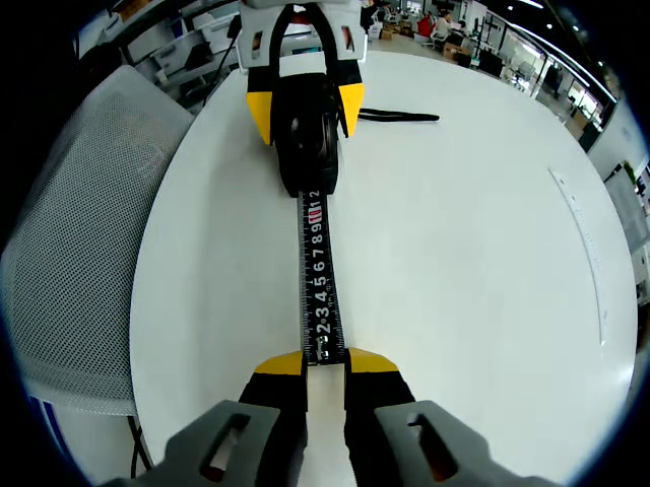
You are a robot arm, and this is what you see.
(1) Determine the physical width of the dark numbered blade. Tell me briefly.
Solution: From the image, the width of the dark numbered blade is estimated at 2.1 cm.
